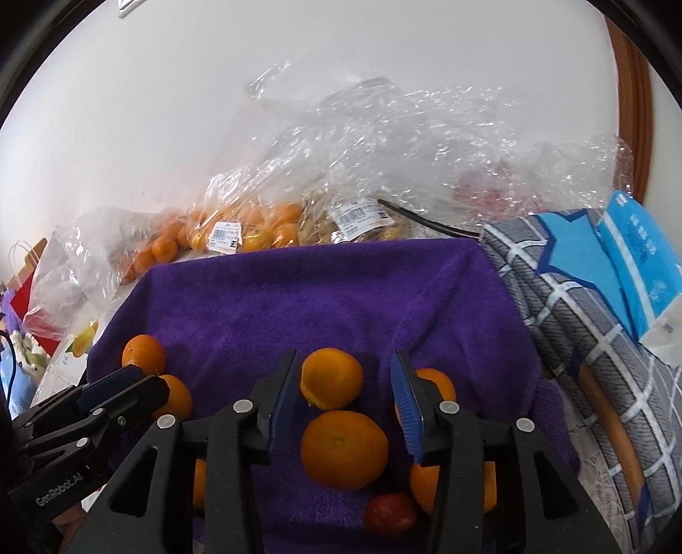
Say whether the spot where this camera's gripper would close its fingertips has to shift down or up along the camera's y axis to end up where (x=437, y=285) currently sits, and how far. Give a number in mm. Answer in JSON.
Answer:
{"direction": "up", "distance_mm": 40}

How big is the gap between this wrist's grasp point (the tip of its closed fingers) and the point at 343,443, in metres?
0.042

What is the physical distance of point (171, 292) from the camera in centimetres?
22.6

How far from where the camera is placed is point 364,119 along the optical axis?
10.43 inches

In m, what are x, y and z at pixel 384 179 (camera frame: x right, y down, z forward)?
(0.041, -0.118, 0.261)

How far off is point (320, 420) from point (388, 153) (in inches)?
10.71

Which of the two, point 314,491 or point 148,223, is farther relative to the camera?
point 148,223

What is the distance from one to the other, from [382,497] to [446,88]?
1.301 ft

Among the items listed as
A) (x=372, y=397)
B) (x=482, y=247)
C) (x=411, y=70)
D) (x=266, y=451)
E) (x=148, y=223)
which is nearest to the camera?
(x=266, y=451)

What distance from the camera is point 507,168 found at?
0.804ft

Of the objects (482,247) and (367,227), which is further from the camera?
(367,227)

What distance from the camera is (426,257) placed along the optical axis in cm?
19.0

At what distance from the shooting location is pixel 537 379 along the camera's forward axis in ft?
0.322

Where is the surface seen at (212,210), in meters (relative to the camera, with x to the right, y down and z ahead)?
(-0.178, -0.107, 0.308)

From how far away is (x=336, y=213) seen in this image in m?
0.248

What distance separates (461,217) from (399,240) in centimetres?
8.0

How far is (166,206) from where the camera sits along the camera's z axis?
36.9 centimetres

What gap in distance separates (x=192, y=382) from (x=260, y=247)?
0.508ft

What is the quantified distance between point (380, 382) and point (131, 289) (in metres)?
0.350

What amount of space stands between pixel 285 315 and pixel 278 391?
0.384 feet

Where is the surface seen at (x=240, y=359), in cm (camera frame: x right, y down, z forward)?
(-7.6, 5.0, 17.4)

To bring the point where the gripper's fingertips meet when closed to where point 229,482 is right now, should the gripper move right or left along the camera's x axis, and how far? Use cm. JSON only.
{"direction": "left", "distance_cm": 2.9}

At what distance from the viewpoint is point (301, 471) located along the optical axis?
113 millimetres

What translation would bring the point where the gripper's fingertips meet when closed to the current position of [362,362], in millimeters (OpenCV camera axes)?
(10, 8, 28)

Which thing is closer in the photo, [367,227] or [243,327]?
[243,327]

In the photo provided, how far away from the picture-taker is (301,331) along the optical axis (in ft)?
0.612

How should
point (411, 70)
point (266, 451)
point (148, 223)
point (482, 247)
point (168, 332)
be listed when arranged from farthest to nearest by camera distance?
1. point (148, 223)
2. point (411, 70)
3. point (168, 332)
4. point (482, 247)
5. point (266, 451)
